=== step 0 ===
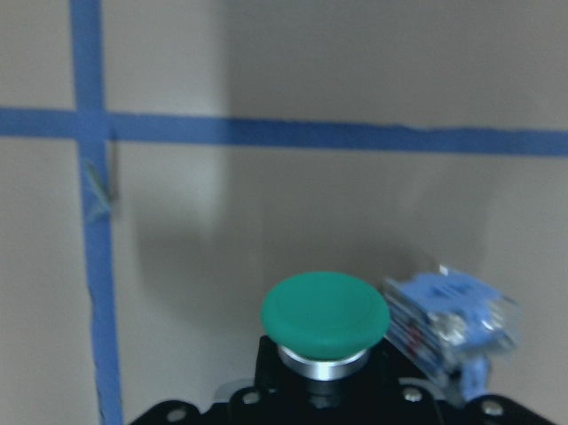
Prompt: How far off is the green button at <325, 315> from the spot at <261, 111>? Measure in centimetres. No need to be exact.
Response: 8 centimeters

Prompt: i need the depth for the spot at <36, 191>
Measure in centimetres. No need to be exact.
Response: 17 centimeters

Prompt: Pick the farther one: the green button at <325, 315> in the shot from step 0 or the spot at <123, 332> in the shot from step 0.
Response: The spot at <123, 332> in the shot from step 0

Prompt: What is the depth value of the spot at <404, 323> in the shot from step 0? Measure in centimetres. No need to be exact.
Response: 16 centimeters

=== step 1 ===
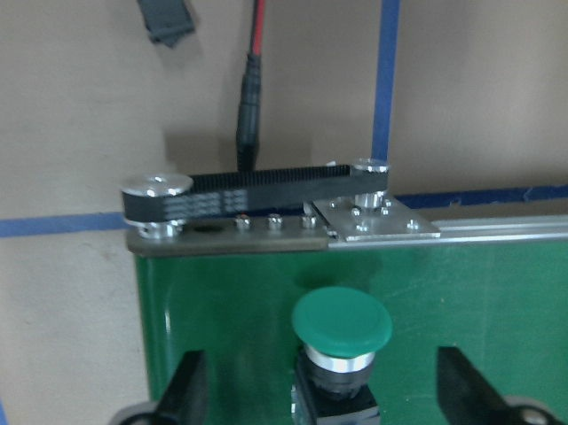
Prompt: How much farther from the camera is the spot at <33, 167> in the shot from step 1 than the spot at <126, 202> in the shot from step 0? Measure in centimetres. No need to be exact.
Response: 4 centimeters

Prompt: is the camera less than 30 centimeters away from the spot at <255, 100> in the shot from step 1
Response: Yep

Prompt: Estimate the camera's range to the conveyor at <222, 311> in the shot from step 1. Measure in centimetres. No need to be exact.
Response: 18 centimeters

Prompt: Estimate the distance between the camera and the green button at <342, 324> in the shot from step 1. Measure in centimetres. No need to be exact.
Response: 16 centimeters

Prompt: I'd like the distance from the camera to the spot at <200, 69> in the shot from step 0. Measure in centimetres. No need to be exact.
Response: 16 centimeters

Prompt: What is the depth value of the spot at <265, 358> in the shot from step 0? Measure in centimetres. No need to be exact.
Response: 14 centimeters

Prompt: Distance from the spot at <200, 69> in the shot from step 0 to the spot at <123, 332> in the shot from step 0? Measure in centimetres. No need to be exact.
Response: 12 centimeters

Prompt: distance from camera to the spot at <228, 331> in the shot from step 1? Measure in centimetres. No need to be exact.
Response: 18 centimeters

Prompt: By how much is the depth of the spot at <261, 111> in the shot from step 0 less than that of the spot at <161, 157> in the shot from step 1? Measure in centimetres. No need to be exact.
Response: 6 centimeters

